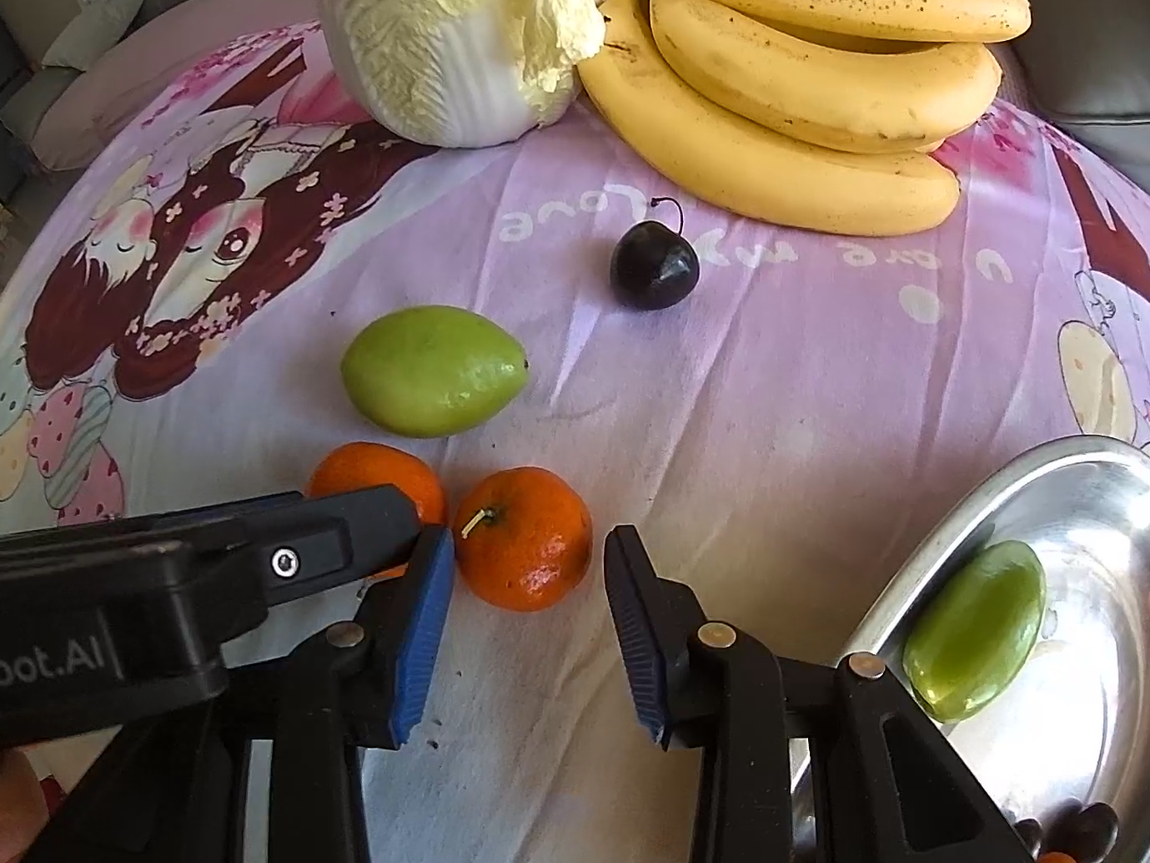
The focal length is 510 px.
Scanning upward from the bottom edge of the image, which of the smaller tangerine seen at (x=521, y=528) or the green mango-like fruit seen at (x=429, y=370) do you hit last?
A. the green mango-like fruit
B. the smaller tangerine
A.
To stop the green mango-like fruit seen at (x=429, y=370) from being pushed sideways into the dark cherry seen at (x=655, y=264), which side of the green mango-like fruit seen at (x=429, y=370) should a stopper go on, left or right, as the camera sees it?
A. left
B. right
B.
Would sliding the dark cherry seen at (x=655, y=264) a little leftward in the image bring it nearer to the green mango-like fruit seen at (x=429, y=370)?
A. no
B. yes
B.
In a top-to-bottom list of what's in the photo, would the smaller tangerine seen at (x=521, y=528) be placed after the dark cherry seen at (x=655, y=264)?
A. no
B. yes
B.
